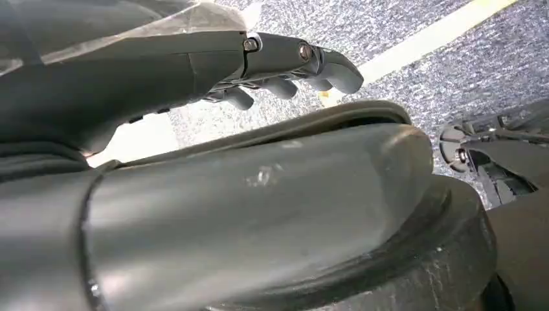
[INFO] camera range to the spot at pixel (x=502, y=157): 11.9 in
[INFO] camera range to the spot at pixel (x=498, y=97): 19.8 in
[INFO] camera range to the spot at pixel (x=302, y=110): 32.6 in
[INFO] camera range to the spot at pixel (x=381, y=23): 24.1 in
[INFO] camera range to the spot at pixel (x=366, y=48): 25.6 in
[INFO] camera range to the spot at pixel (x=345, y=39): 26.9 in
